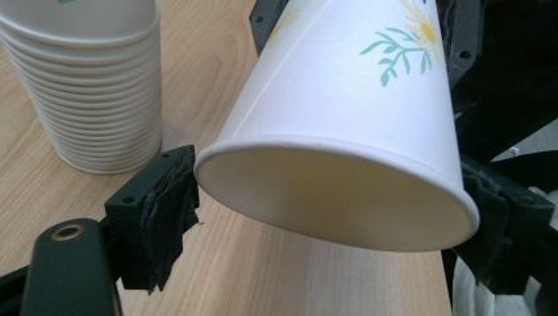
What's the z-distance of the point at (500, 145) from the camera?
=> Around 40.4 centimeters.
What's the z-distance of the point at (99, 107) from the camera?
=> Around 15.1 centimeters.
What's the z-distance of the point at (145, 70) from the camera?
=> Around 15.4 centimeters.
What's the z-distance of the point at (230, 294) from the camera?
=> Around 17.4 centimeters.
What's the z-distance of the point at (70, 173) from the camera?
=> Around 19.2 centimeters.
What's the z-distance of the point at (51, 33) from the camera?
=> Around 11.9 centimeters.
